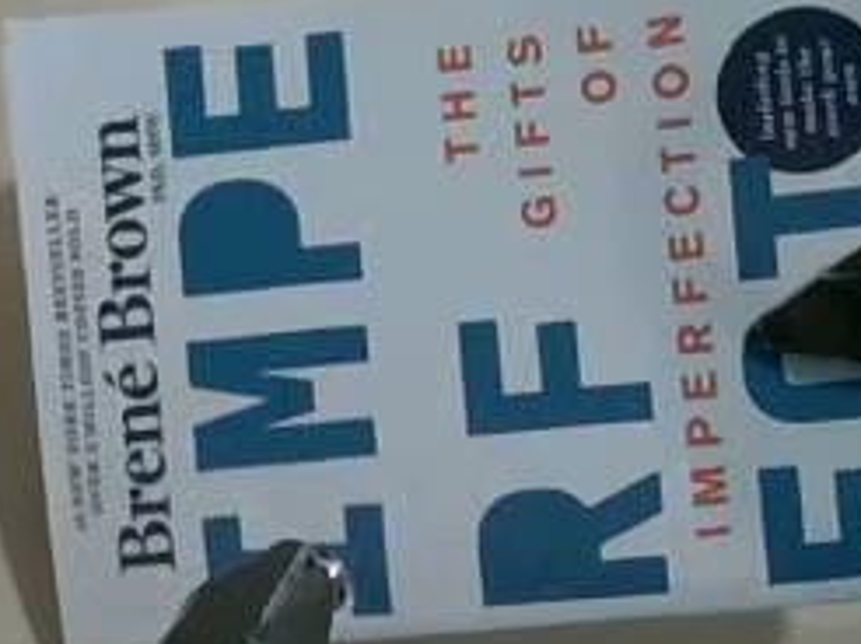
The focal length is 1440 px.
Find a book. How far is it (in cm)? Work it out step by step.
Location: (404, 271)
Edges: (33, 335), (834, 257)
Span in the image = sqrt((834 - 33)^2 + (335 - 257)^2) = 805 px
Physical span: about 16.3 cm
Depth = focal length * physical span / span in the image = 1440 * 16.3 / 805 = 29.2 cm
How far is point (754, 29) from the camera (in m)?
0.285
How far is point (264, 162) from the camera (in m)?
0.292
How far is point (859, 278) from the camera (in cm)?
28.0
